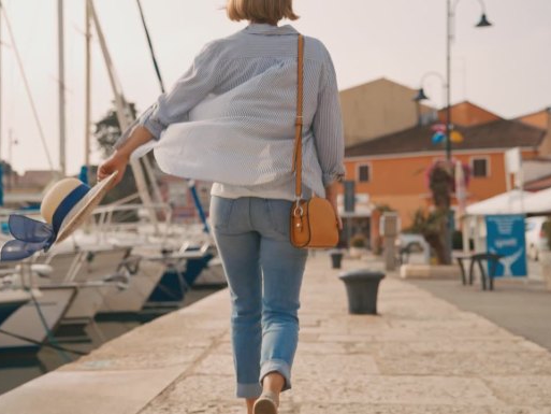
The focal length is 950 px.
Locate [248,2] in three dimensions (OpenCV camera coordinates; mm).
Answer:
(-94, -716, 3337)

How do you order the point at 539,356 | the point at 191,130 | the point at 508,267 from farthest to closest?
the point at 508,267 → the point at 539,356 → the point at 191,130

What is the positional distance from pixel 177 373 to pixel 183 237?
2055cm

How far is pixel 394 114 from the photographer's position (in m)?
65.8

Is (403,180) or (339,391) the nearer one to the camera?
(339,391)

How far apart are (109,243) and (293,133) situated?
15352 mm

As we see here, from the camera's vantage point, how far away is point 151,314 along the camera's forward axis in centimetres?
2094

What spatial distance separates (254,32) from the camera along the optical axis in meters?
3.33

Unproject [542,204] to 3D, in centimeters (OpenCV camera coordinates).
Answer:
(722, -6, 2589)

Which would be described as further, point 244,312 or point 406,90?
point 406,90

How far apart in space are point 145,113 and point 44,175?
1693 cm

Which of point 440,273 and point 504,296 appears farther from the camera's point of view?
point 440,273

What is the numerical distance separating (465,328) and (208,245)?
665 inches

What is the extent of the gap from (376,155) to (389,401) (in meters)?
56.3

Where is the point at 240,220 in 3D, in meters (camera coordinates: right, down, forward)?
(-0.12, 0.05, 3.27)

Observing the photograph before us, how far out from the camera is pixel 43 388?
211 inches

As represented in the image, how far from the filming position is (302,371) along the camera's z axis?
5716 millimetres

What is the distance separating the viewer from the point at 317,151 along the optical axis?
3.36 meters

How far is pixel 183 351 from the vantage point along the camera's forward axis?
7162 mm

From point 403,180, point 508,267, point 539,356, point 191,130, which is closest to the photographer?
point 191,130

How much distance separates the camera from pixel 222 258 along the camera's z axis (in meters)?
3.41

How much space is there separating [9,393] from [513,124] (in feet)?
190

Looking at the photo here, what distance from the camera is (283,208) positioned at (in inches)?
128
